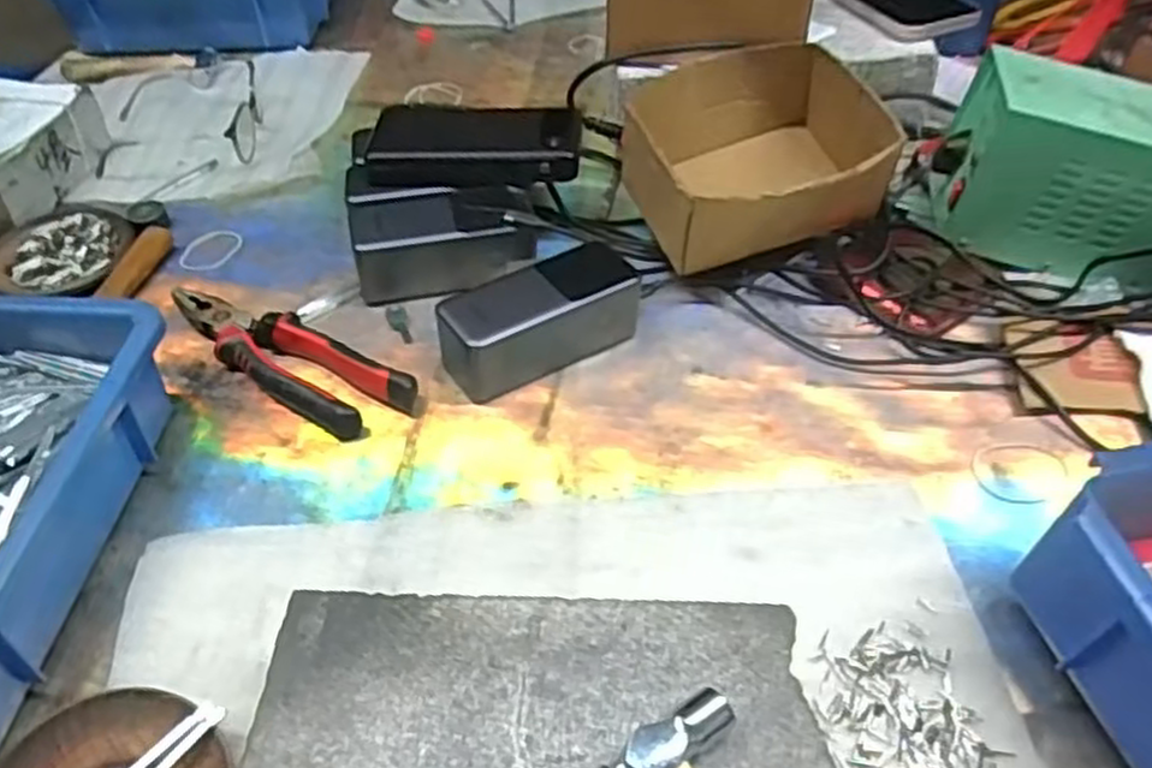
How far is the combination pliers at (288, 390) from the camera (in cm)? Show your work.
Edge pixels: (172, 290), (410, 415)
True size parallel to the image plane ~ 18.3 cm
Apparent size = sqrt((410 - 172)**2 + (415 - 290)**2) = 269 px
Focal length ~ 870 px
Distance from the camera = focal length * true size / apparent size = 870 * 18.3 / 269 = 59.2 cm
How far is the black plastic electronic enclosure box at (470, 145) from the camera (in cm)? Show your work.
Edge pixels: (361, 152), (579, 152)
True size parallel to the image plane ~ 16.2 cm
Apparent size = 579 - 361 = 218 px
Distance from the camera = focal length * true size / apparent size = 870 * 16.2 / 218 = 64.7 cm
